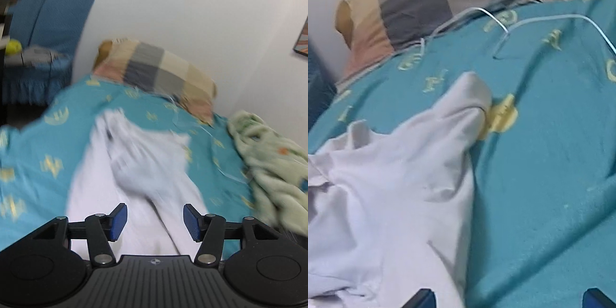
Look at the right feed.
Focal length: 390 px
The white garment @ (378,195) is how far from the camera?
36.3 cm.

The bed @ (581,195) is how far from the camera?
30.0 cm.

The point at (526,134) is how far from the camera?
40.6 cm.

